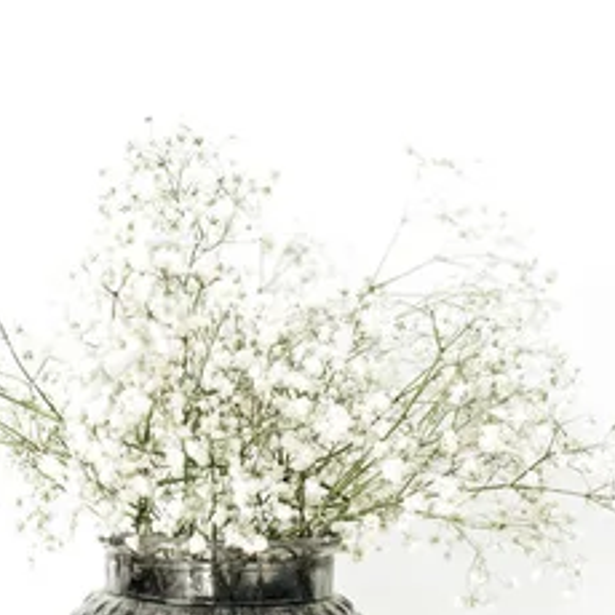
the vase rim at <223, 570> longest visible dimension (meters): 0.11
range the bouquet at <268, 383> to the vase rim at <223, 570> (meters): 0.10
